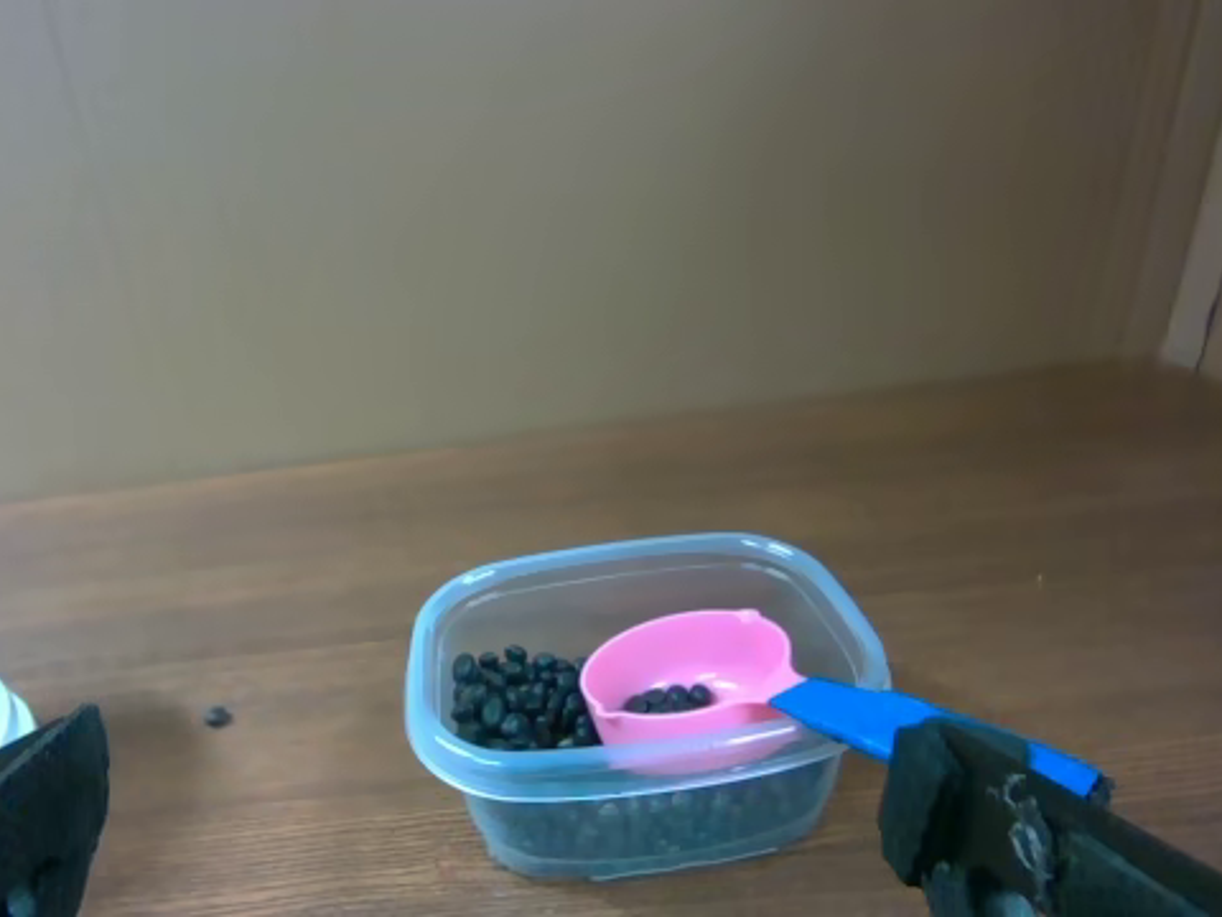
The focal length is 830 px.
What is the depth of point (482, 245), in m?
0.58
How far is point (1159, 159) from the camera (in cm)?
57.7
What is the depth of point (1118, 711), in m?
0.33
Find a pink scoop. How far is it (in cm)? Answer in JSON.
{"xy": [724, 650], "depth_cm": 31.7}
